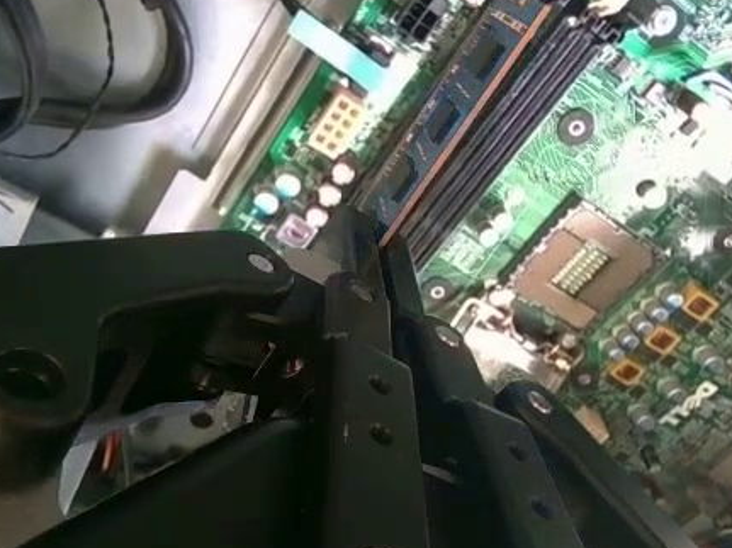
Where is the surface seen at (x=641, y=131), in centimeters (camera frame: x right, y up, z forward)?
(9.0, 4.7, 22.3)

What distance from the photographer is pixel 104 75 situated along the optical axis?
0.222m

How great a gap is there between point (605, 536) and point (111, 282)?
0.253ft

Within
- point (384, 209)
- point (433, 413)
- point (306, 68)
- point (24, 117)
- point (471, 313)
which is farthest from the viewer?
point (471, 313)

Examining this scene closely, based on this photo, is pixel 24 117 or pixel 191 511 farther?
pixel 24 117

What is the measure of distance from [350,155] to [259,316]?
0.118 m

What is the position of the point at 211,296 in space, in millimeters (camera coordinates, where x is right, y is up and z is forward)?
(-22, -3, 96)

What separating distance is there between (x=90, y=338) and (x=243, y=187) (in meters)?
0.157

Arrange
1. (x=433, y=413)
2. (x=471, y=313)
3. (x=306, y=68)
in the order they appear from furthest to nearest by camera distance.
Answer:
(x=471, y=313)
(x=306, y=68)
(x=433, y=413)

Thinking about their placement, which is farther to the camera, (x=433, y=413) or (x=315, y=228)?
(x=315, y=228)

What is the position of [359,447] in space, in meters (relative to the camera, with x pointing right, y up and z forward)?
(-0.001, -0.020, 0.078)

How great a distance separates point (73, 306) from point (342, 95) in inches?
5.47

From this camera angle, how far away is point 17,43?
18.2 centimetres

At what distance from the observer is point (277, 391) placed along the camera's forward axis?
0.110 m

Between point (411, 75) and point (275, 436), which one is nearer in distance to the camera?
point (275, 436)

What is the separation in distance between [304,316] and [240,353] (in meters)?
0.012

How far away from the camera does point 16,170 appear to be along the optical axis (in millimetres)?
236

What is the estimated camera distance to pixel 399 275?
14.2 cm

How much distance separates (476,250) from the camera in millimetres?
244

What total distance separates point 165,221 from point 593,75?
0.499 feet

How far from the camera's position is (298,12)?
7.39 inches

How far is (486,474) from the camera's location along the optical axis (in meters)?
0.085

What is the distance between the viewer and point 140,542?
0.202ft
